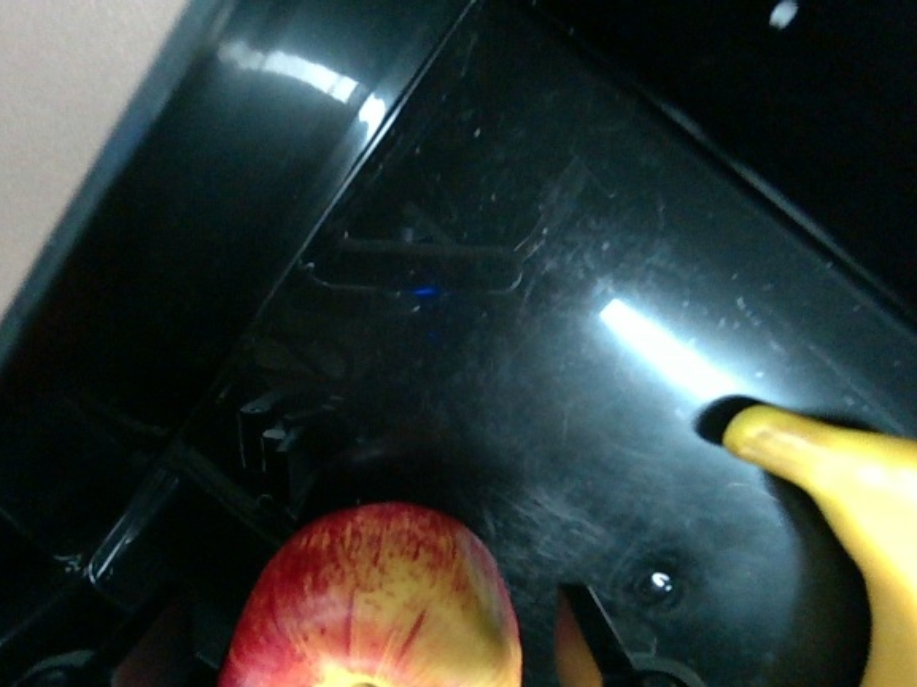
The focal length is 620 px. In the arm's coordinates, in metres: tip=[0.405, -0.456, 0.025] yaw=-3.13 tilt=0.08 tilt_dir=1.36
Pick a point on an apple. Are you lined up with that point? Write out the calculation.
Apple: pixel (374, 652)
Spot straight below the gripper: (374, 621)
Gap right in the image ≈ 0.004 m
Gap up in the image ≈ 0.017 m, after correcting for the viewing angle (in raw pixels, the point is below the landing spot)
Image right, in the arm's axes = (cos(yaw), sin(yaw)) = (cos(-3.13), sin(-3.13)) = (-1.000, -0.012)
Image up, in the arm's axes = (-sin(yaw), cos(yaw)) = (0.012, -1.000)
Move = gap right × image right + gap up × image up = 0.004 × (-1.000, -0.012) + 0.017 × (0.012, -1.000) = (-0.004, -0.017) m
Target = tip + move = (0.405, -0.456) + (-0.004, -0.017) = (0.401, -0.473) m
Distance to move = √((-0.004)² + (-0.017)²) = 0.017 m
Lined up (within 0.02 m)? 0.017 < 0.02, so yes
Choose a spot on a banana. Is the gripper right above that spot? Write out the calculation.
Banana: pixel (858, 476)
Spot straight below the gripper: (374, 621)
Gap right in the image ≈ 0.129 m
Gap up in the image ≈ 0.037 m
Image right, in the arm's axes = (cos(yaw), sin(yaw)) = (cos(-3.13), sin(-3.13)) = (-1.000, -0.012)
Image up, in the arm's axes = (-sin(yaw), cos(yaw)) = (0.012, -1.000)
Move = gap right × image right + gap up × image up = 0.129 × (-1.000, -0.012) + 0.037 × (0.012, -1.000) = (-0.129, -0.039) m
Target = tip + move = (0.405, -0.456) + (-0.129, -0.039) = (0.276, -0.495) m
Distance to move = √((-0.129)² + (-0.039)²) = 0.135 m
Lined up (within 0.02 m)? 0.135 ≥ 0.02, so no
